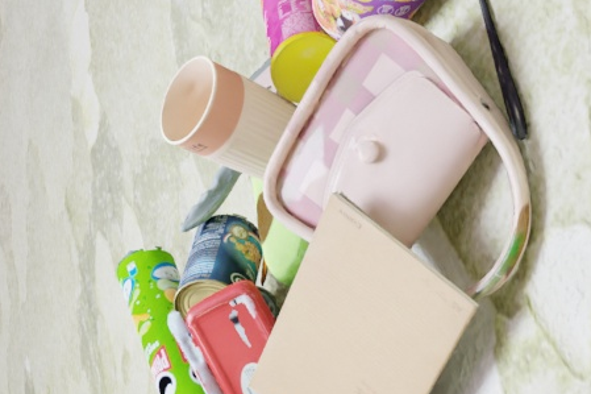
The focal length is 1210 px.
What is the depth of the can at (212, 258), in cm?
123.4
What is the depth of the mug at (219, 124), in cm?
110.6
